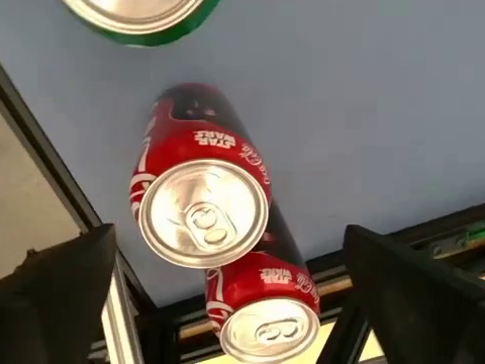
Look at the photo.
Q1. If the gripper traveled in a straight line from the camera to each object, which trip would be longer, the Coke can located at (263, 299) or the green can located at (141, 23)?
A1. the Coke can

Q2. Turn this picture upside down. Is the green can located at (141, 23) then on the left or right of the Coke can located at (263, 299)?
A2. right

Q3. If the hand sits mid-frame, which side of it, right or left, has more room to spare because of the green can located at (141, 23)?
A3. right

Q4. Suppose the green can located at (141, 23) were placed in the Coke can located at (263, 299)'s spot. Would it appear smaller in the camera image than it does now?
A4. yes

